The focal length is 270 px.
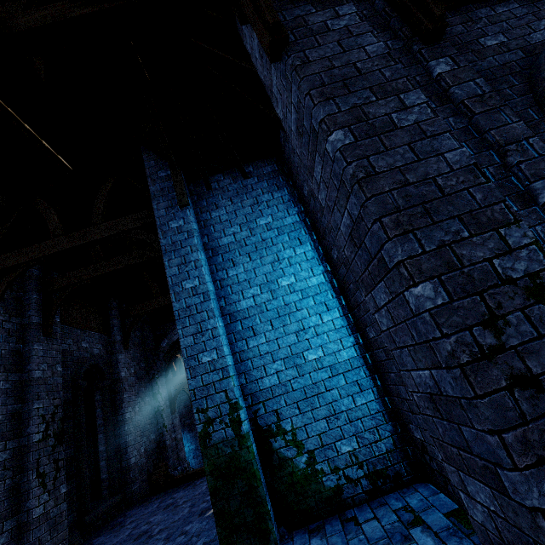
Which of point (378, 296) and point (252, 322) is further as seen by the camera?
point (252, 322)

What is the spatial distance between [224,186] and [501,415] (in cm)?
637

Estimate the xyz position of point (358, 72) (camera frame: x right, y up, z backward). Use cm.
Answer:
(86, 200, -273)

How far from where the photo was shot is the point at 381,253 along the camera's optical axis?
2.21 metres

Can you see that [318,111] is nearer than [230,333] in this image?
Yes

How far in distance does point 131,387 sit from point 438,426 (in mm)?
11688

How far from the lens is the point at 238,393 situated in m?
4.74

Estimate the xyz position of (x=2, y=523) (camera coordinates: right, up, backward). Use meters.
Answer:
(-5.49, -5.09, -5.54)

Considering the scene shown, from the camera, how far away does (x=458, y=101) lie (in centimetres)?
312

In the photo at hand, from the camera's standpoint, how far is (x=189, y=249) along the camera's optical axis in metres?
5.77

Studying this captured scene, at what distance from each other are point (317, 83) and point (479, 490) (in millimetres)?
3668

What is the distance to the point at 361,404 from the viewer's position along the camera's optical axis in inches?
189

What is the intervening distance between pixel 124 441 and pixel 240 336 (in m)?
7.92

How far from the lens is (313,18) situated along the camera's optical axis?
10.1 feet

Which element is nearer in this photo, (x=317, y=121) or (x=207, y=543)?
(x=317, y=121)

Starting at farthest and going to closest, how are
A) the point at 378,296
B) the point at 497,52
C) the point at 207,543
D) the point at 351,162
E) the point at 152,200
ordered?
the point at 152,200 → the point at 207,543 → the point at 497,52 → the point at 378,296 → the point at 351,162

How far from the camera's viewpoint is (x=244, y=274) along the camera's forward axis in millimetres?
5801

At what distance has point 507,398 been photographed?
64.7 inches

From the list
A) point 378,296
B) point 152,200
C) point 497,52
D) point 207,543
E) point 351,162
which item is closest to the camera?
point 351,162

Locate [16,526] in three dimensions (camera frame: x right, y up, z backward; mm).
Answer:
(-5411, -5375, -5762)

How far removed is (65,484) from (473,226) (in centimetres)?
999

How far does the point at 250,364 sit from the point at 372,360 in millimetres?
2237

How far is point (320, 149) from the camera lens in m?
2.78
